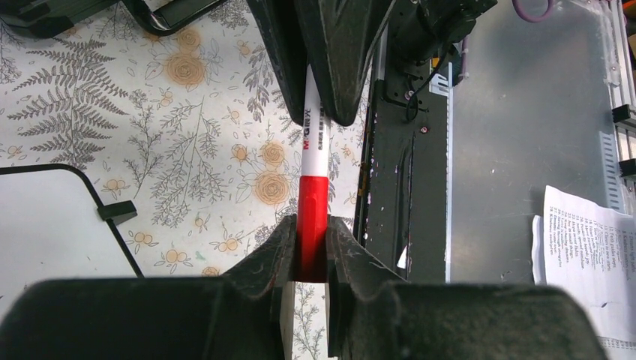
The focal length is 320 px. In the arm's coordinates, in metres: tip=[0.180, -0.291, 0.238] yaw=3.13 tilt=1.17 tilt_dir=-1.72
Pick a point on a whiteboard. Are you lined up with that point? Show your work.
Whiteboard: pixel (58, 240)
Where the gripper would land, going straight down: (255, 253)
Offset right in the image ~ -0.161 m
Offset up in the image ~ 0.002 m
Image right, in the arm's axes = (cos(yaw), sin(yaw)) = (cos(3.13), sin(3.13)) = (-1.000, 0.012)
Image up, in the arm's axes = (-sin(yaw), cos(yaw)) = (-0.012, -1.000)
Move = offset right * image right + offset up * image up = -0.161 * (-1.000, 0.012) + 0.002 * (-0.012, -1.000) = (0.161, -0.004) m
New position = tip + move = (0.180, -0.291) + (0.161, -0.004) = (0.341, -0.295) m
Distance to move = sqrt(0.161**2 + (-0.004)**2) = 0.161 m
Lined up (within 0.02 m)? 0.161 >= 0.02, so no
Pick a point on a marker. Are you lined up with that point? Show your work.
Marker: pixel (316, 124)
Where the gripper would land, going straight down: (255, 253)
Offset right in the image ~ -0.011 m (measured in the arm's xy plane; from this camera angle, the point appears right of the landing spot)
Offset up in the image ~ 0.031 m
Image right, in the arm's axes = (cos(yaw), sin(yaw)) = (cos(3.13), sin(3.13)) = (-1.000, 0.012)
Image up, in the arm's axes = (-sin(yaw), cos(yaw)) = (-0.012, -1.000)
Move = offset right * image right + offset up * image up = -0.011 * (-1.000, 0.012) + 0.031 * (-0.012, -1.000) = (0.011, -0.031) m
New position = tip + move = (0.180, -0.291) + (0.011, -0.031) = (0.191, -0.322) m
Distance to move = sqrt(0.011**2 + (-0.031)**2) = 0.033 m
Lined up (within 0.02 m)? 0.033 >= 0.02, so no
